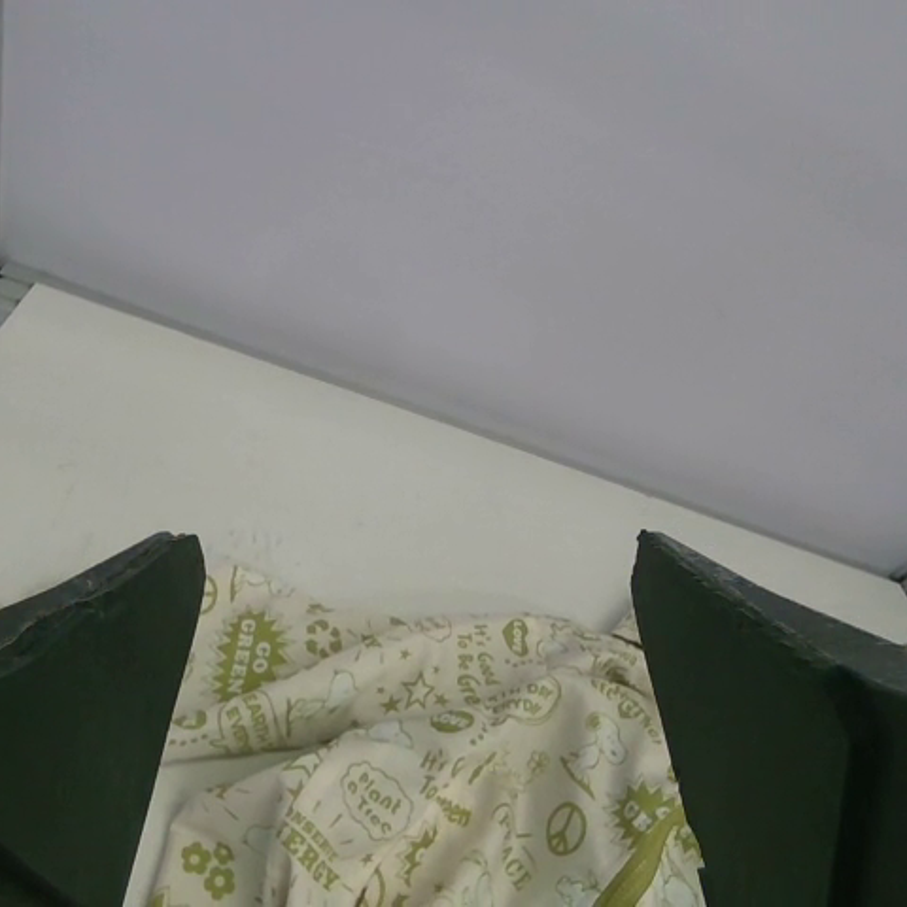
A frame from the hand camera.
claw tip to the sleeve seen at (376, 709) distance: 0.374 m
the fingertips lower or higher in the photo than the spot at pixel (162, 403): lower
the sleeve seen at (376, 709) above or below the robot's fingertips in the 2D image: below
